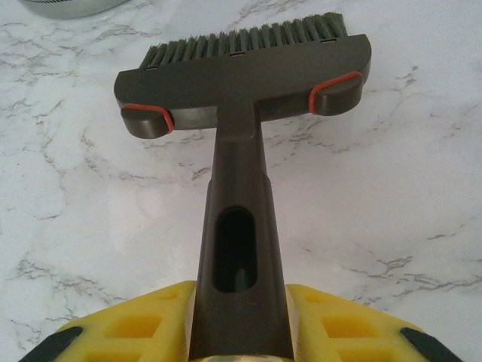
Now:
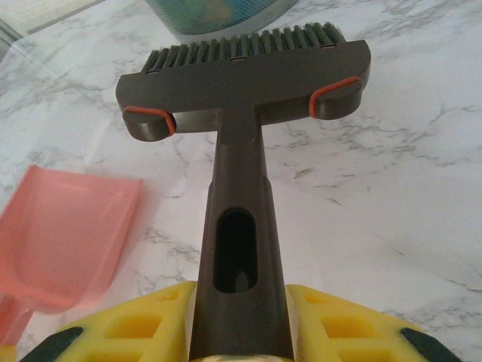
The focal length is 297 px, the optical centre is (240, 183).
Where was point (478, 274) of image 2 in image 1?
[376, 259]
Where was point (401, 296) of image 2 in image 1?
hidden
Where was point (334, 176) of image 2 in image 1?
hidden
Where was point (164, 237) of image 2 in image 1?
[45, 269]
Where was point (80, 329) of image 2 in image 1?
on the gripper
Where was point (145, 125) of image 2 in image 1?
moved
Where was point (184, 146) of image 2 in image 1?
[55, 151]
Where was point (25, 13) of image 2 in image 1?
out of view
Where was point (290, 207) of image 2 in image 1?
[191, 213]
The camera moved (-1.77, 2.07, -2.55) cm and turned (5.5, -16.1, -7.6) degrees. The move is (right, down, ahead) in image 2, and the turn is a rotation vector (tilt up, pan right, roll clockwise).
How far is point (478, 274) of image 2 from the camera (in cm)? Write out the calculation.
Match in image 1: (376, 259)
Lens distortion: small
Without the rotation = (376, 259) rotated by (-5.5, 16.1, 7.6) degrees = (486, 337)
Shift in y = 337 − 274 = 63 px
Pixels from centre = 337 − 183 = 154 px
Depth = (focal length × move down − pixels from centre × move ahead) / shift = (297 × 2.07 − 154 × (-2.55)) / 63 = (614.79 − (-392.7)) / 63 = 1007.49 / 63 = 16.0 cm
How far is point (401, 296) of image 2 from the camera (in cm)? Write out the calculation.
Match in image 1: hidden, so can't triangulate
Depth ≈ 16.8 cm
